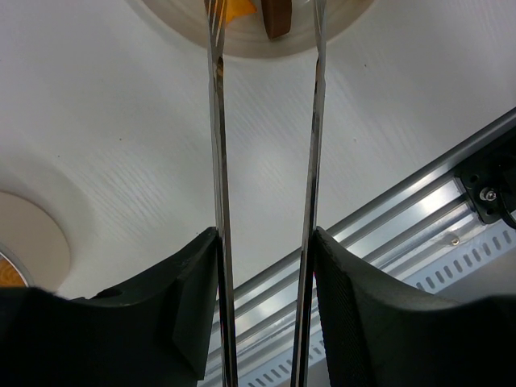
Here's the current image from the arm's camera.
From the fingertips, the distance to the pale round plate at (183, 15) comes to 16 centimeters.
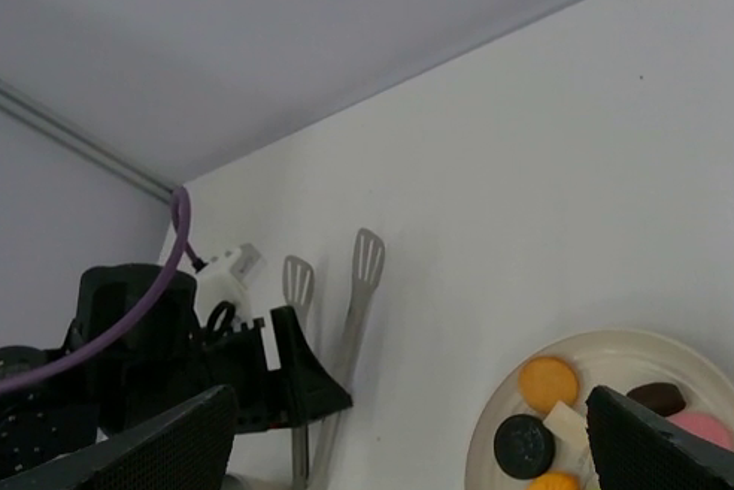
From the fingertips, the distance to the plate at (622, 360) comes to 29 centimeters.
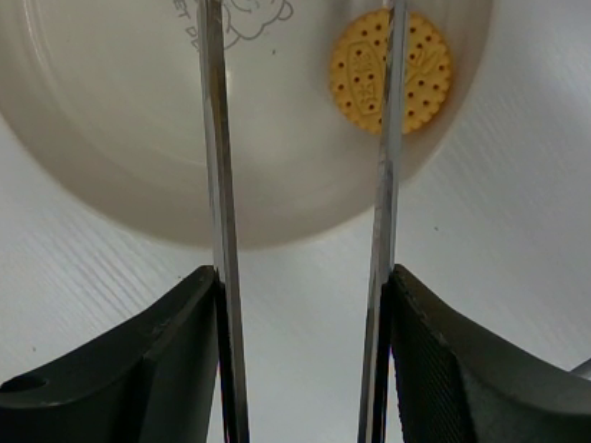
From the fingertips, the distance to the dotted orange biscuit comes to 10 centimeters.
